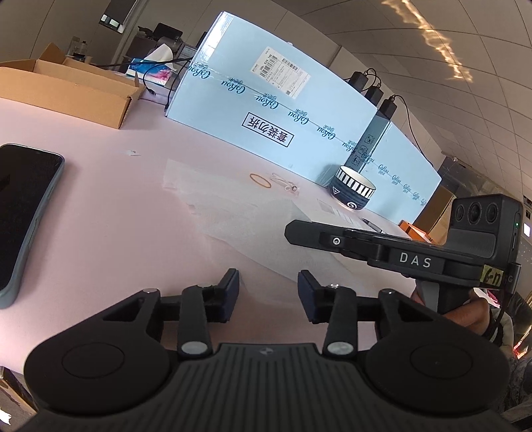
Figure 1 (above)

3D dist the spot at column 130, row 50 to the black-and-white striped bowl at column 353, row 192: 12.7 ft
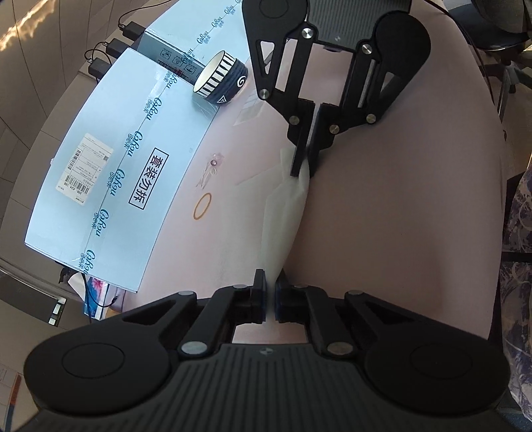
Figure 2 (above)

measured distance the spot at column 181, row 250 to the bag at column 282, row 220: 0.7 ft
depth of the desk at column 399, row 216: 0.4 ft
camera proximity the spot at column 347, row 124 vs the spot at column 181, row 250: The spot at column 347, row 124
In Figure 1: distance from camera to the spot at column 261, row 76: 1.6 ft
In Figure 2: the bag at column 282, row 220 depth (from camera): 0.6 ft
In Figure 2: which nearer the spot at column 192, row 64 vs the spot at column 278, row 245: The spot at column 278, row 245
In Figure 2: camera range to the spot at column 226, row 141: 1.3 ft
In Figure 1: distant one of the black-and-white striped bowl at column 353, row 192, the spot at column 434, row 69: The spot at column 434, row 69
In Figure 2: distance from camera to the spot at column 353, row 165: 0.5 ft
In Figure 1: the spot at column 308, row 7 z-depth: 9.3 ft
